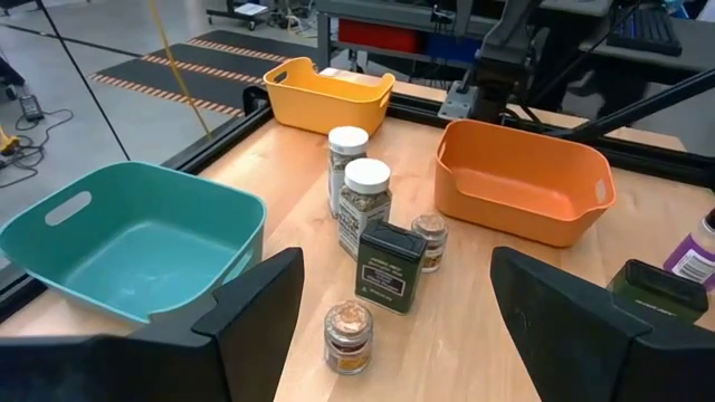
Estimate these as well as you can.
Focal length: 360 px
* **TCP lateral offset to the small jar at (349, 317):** left by 0.8 inches
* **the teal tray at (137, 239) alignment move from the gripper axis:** left by 10.4 inches / down by 4.8 inches
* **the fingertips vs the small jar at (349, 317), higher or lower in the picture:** higher
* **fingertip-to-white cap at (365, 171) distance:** 10.5 inches
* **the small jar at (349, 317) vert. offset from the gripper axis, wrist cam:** down by 4.9 inches
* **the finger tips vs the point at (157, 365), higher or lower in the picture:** higher
